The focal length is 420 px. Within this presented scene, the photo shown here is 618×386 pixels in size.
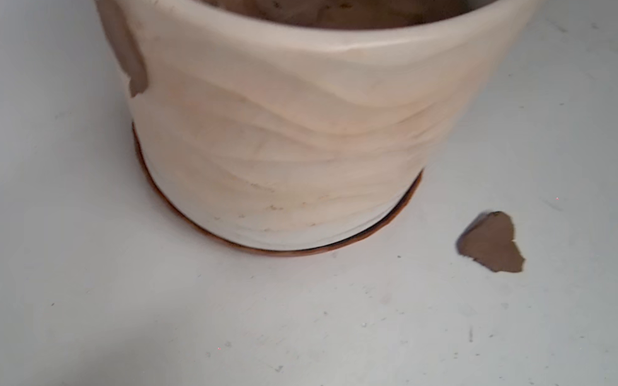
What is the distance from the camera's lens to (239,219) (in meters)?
0.226

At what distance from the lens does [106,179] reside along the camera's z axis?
0.987 ft

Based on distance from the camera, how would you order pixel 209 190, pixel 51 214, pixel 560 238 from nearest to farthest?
1. pixel 209 190
2. pixel 51 214
3. pixel 560 238

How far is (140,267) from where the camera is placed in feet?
0.887

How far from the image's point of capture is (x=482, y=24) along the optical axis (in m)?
0.160

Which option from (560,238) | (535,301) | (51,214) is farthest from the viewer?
(560,238)

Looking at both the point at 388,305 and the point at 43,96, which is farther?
the point at 43,96

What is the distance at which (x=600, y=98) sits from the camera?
42.4 cm

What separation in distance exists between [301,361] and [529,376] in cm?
13.9

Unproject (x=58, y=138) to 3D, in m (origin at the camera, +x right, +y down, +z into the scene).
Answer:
(-0.199, -0.042, 0.312)

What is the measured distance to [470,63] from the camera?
0.172 m

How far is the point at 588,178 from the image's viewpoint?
1.232ft

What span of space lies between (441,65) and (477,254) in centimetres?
19.2

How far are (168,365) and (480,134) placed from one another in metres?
0.293

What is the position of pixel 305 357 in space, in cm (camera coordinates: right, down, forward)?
(-0.3, 9.7, 26.1)

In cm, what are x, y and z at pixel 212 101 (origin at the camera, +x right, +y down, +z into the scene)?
(-3.8, -3.2, 16.2)

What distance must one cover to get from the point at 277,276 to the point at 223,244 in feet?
0.139

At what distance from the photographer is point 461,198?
1.136 ft

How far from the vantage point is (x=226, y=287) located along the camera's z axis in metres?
0.275

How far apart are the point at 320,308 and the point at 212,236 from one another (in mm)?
87

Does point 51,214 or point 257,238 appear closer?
point 257,238

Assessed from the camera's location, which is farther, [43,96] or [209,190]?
[43,96]

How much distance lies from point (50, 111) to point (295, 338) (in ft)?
0.854
